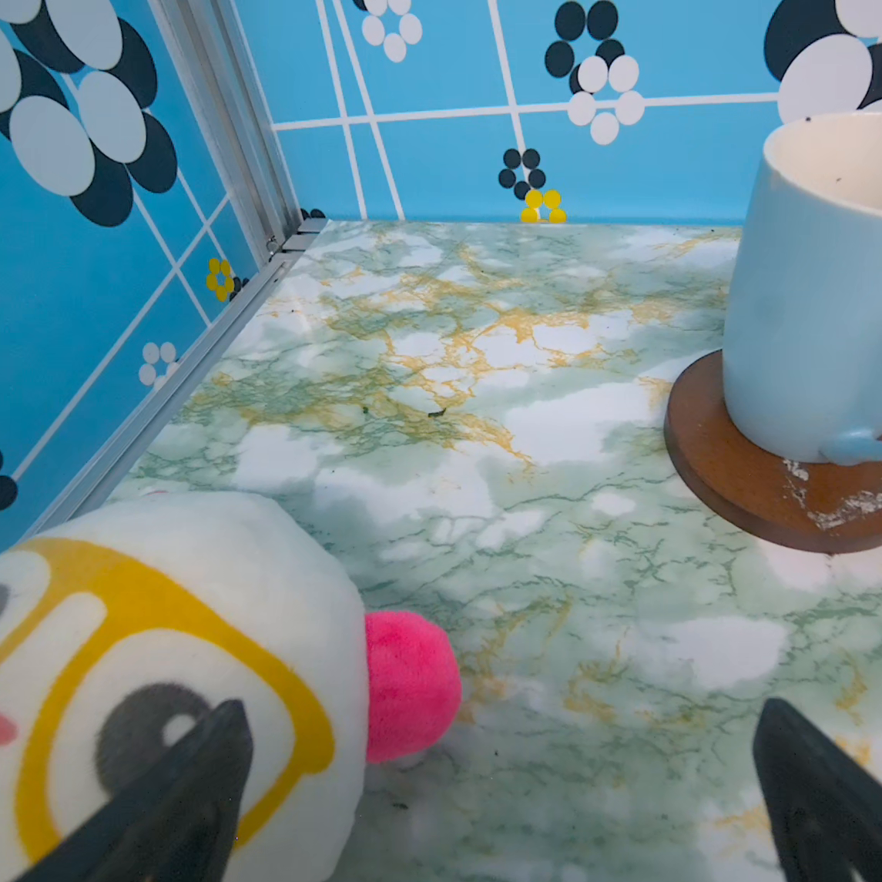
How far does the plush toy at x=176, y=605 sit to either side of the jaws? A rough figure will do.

From here, 0.07 m to the left.

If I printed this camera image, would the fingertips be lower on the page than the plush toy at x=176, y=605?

Yes.

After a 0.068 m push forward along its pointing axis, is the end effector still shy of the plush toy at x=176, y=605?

No.

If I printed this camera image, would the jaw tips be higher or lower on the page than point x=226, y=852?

The jaw tips are higher in the camera image.

